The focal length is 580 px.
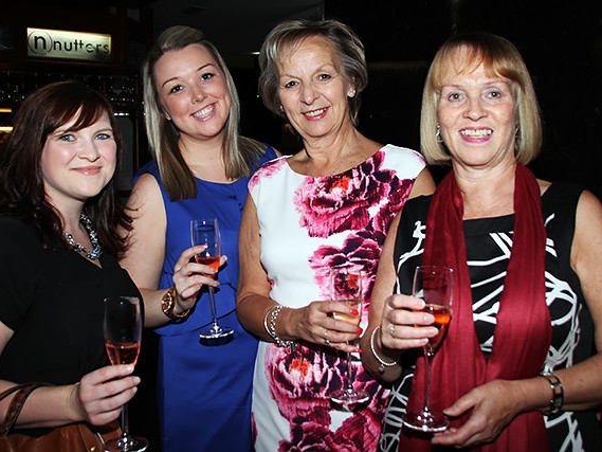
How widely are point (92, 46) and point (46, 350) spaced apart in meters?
5.96

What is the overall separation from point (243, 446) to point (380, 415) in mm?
747

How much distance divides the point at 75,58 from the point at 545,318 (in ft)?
21.2

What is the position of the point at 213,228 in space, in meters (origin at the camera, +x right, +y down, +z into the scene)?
(-0.35, 0.01, 2.31)

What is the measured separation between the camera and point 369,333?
191 centimetres

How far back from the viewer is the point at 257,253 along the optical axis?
93.8 inches

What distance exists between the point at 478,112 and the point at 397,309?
2.30 ft

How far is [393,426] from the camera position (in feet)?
6.34

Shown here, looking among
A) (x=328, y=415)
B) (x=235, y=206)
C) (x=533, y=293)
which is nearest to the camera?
(x=533, y=293)

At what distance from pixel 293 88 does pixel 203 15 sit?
7.11m

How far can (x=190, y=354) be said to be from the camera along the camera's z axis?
8.36 feet

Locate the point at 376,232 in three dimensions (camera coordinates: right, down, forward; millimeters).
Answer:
(275, 23, 2144)

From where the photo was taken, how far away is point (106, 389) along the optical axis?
1532 mm

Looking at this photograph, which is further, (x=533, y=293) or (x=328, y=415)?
(x=328, y=415)

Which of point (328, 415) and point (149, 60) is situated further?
point (149, 60)

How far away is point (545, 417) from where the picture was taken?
1715 millimetres

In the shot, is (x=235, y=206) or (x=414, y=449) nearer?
(x=414, y=449)

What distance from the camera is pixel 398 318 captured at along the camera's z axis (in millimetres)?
1531

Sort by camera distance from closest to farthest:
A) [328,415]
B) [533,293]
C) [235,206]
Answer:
[533,293]
[328,415]
[235,206]

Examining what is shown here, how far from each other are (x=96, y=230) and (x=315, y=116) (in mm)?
966

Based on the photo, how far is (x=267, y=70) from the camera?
244cm

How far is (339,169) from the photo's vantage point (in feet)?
7.55

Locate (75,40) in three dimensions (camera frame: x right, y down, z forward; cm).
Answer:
(-264, -217, 679)
